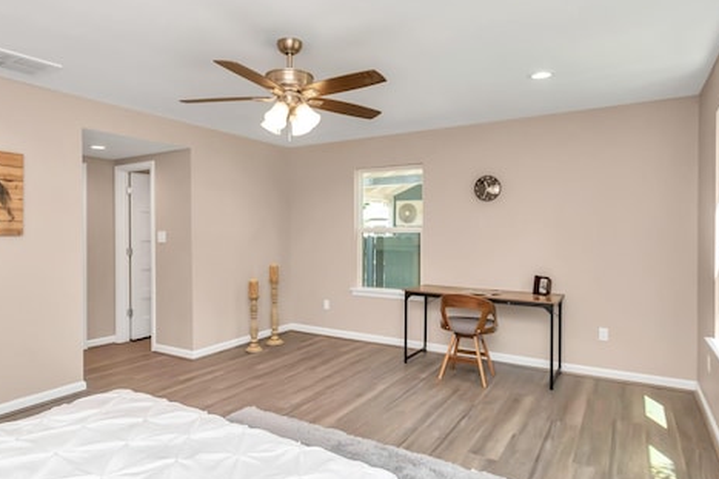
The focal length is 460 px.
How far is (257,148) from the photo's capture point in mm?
5602

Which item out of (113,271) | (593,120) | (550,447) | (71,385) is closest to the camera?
(550,447)

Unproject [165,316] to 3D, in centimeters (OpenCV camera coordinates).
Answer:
(-219, 86, 497)

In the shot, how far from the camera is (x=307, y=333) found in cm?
598

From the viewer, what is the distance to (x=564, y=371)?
454 centimetres

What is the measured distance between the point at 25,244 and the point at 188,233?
1.61m

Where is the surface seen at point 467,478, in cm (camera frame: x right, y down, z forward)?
(57, 129, 254)

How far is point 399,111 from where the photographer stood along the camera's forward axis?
14.5 feet

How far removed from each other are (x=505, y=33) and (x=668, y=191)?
96.4 inches

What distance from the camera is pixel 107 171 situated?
534cm

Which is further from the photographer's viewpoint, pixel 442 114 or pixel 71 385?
pixel 442 114

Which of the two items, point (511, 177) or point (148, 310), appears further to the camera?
point (148, 310)

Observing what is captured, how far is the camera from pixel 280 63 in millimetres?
3010

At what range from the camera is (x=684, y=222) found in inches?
163

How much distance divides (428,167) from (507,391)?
8.17 feet

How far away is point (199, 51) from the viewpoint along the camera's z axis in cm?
281

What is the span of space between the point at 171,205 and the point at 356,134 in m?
2.27

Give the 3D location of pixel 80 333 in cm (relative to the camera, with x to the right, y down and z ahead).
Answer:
(-239, 80, 373)

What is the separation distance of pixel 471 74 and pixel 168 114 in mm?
2825

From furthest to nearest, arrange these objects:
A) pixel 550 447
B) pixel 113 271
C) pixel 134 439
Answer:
pixel 113 271 > pixel 550 447 > pixel 134 439

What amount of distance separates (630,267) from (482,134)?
6.12 ft

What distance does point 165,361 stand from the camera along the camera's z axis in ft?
15.3

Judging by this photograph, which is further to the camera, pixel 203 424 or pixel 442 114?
pixel 442 114
